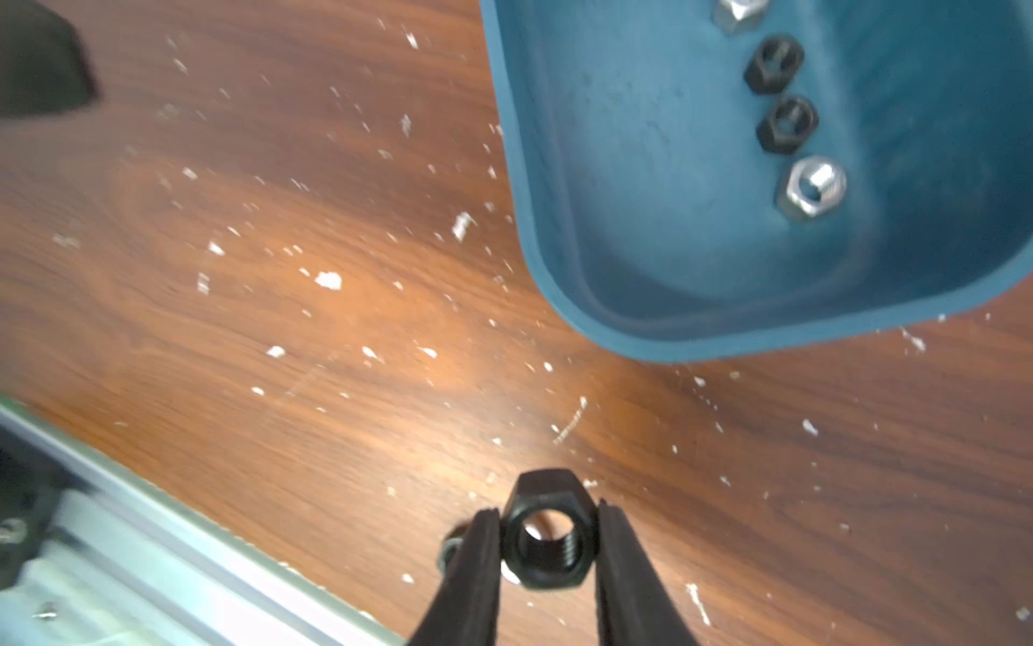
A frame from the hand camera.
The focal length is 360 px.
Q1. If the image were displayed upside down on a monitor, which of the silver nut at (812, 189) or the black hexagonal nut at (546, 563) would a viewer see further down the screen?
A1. The silver nut

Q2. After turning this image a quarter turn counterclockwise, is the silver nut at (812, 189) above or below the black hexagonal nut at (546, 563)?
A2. Above

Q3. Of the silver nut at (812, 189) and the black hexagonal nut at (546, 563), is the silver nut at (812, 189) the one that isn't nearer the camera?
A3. Yes

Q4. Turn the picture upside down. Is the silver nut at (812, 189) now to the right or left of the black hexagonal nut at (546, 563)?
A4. Left

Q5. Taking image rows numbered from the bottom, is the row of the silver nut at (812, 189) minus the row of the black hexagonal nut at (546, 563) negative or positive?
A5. Positive

